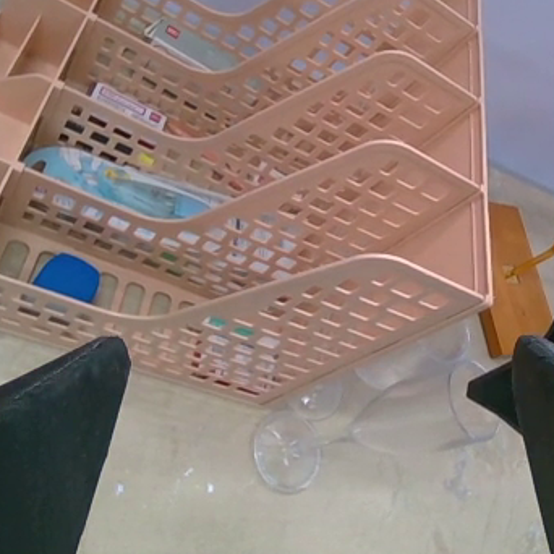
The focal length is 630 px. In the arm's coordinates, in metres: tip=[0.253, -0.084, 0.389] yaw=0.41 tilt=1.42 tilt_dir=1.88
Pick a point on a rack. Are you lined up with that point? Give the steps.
Rack: pixel (339, 132)
Where the gripper would land if lowered straight down: (13, 528)
Error right in the image: about 0.129 m
Error up in the image: about 0.271 m
Image right, in the arm's axes = (cos(yaw), sin(yaw)) = (cos(0.41), sin(0.41)) = (0.917, 0.399)
Image up, in the arm's axes = (-sin(yaw), cos(yaw)) = (-0.399, 0.917)
Move = error right * image right + error up * image up = 0.129 * (0.917, 0.399) + 0.271 * (-0.399, 0.917) = (0.010, 0.300) m
Target = tip + move = (0.253, -0.084) + (0.010, 0.300) = (0.263, 0.216) m
Distance to move = sqrt(0.010^2 + 0.300^2) = 0.300 m
Lined up (within 0.02 m)? 0.300 >= 0.02, so no
